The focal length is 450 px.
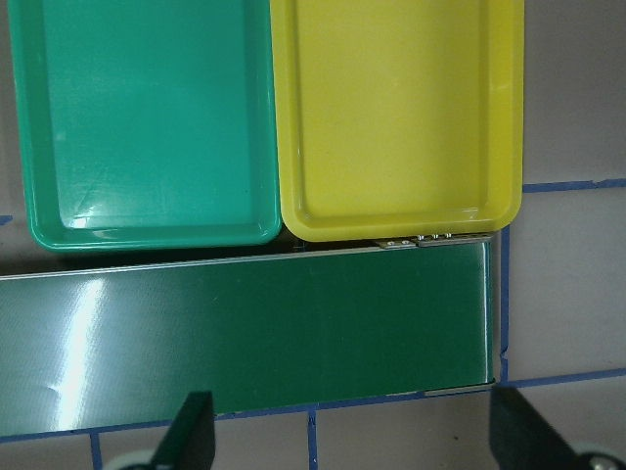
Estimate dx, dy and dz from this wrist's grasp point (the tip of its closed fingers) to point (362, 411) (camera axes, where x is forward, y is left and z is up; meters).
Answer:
(0.374, -0.044, -0.150)

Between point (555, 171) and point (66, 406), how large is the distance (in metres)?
0.573

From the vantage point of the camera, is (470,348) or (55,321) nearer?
(55,321)

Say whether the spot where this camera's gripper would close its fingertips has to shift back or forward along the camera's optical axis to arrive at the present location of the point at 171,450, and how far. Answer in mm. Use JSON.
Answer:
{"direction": "back", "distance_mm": 49}

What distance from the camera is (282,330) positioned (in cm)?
44.0

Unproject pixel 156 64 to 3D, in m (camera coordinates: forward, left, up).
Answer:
(0.463, 0.162, 0.174)

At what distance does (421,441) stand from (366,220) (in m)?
0.279

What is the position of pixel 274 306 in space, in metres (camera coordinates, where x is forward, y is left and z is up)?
(0.436, 0.039, -0.069)

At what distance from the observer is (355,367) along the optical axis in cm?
45.2

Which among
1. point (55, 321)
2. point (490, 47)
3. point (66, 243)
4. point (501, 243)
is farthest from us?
point (501, 243)

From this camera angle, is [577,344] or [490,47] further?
[577,344]

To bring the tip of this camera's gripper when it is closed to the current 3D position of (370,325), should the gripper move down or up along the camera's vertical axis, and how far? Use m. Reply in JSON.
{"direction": "down", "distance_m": 0.032}

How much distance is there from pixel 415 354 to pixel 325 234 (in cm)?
15.2

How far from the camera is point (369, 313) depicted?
0.447m

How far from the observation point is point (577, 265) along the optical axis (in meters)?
0.545

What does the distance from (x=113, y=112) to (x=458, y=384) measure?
0.448 meters

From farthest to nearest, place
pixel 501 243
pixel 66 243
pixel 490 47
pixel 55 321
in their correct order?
1. pixel 501 243
2. pixel 490 47
3. pixel 66 243
4. pixel 55 321

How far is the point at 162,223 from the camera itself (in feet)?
1.583

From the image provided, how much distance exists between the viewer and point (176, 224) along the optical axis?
0.484 meters

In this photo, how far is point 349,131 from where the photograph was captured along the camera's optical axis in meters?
0.493

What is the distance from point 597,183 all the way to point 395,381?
1.099 ft

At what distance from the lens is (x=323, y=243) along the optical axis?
50.6cm

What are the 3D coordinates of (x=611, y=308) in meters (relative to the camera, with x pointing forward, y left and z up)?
(0.557, -0.365, -0.091)

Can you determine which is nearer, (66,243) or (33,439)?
(66,243)

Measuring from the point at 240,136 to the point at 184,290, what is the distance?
0.171 metres

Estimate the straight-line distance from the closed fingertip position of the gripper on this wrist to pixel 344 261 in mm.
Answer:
281

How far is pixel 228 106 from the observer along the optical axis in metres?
0.476
